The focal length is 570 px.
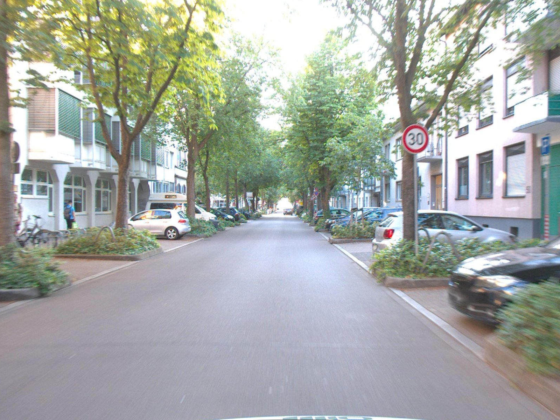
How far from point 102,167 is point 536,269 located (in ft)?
89.6

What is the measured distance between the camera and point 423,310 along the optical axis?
866 cm

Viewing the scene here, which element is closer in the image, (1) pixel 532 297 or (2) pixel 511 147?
(1) pixel 532 297

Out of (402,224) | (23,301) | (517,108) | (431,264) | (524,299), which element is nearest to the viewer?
(524,299)

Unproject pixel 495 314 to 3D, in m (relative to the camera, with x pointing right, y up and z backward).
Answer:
(2.60, -1.19, -6.73)

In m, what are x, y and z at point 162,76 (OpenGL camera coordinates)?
(-4.28, 4.64, -20.67)

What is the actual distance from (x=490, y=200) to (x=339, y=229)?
669 cm

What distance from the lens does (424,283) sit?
1109 centimetres

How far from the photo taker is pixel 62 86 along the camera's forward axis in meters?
24.7

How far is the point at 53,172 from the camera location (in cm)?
2768

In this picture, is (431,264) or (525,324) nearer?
(525,324)

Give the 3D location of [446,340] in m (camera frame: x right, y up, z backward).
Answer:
(2.00, -1.49, -6.73)

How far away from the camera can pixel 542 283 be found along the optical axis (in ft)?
17.6

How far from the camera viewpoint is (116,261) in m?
17.0

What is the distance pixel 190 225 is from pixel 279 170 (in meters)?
49.9

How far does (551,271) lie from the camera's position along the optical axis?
6.45 meters

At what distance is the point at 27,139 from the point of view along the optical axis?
24.4 metres

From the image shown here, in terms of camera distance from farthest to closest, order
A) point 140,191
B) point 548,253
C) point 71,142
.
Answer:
1. point 140,191
2. point 71,142
3. point 548,253

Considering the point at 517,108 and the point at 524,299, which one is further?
the point at 517,108

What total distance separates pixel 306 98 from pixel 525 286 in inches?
1275

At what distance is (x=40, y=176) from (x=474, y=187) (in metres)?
20.1

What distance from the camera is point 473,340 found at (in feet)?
21.9

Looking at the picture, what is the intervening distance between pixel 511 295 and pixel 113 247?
1426 cm
